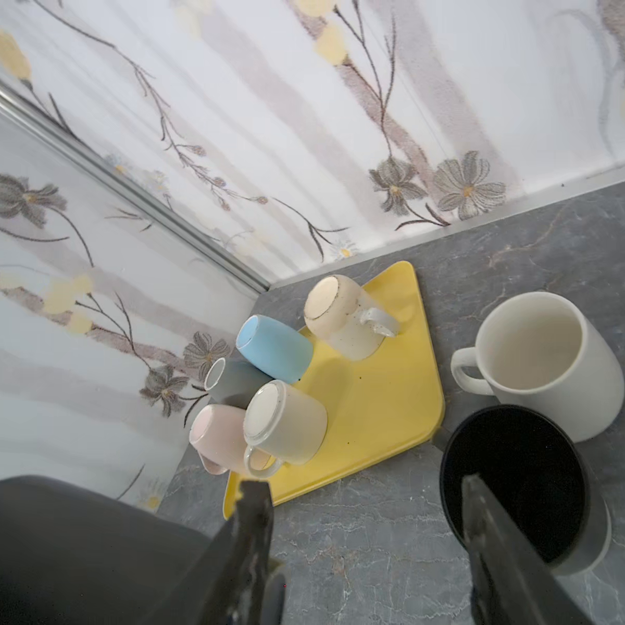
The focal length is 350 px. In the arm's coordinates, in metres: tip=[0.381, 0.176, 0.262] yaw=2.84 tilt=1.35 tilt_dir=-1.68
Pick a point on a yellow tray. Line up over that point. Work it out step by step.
Yellow tray: pixel (379, 396)
Going straight down, the gripper lands at: (616, 612)
Gap right in the image: about -0.171 m
Gap up in the image: about 0.215 m
Image right, in the arm's axes = (cos(yaw), sin(yaw)) = (cos(2.84), sin(2.84)) = (-0.955, 0.297)
Image up, in the arm's axes = (-sin(yaw), cos(yaw)) = (-0.297, -0.955)
Move = gap right * image right + gap up * image up = -0.171 * (-0.955, 0.297) + 0.215 * (-0.297, -0.955) = (0.099, -0.256) m
Target = tip + move = (0.381, 0.176) + (0.099, -0.256) = (0.480, -0.080) m
Distance to move = sqrt(0.099^2 + (-0.256)^2) = 0.274 m
Lined up before moving (within 0.02 m)? 0.274 >= 0.02, so no
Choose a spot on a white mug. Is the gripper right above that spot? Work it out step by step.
White mug: pixel (522, 365)
Going straight down, the gripper lands at: (616, 612)
Gap right in the image: about 0.012 m (as if seen from straight overhead; perspective puts the point's pixel left of the landing spot)
Gap up in the image: about 0.146 m
Image right, in the arm's axes = (cos(yaw), sin(yaw)) = (cos(2.84), sin(2.84)) = (-0.955, 0.297)
Image up, in the arm's axes = (-sin(yaw), cos(yaw)) = (-0.297, -0.955)
Move = gap right * image right + gap up * image up = 0.012 * (-0.955, 0.297) + 0.146 * (-0.297, -0.955) = (-0.055, -0.136) m
Target = tip + move = (0.381, 0.176) + (-0.055, -0.136) = (0.326, 0.040) m
Distance to move = sqrt((-0.055)^2 + (-0.136)^2) = 0.147 m
Lined up (within 0.02 m)? 0.147 >= 0.02, so no
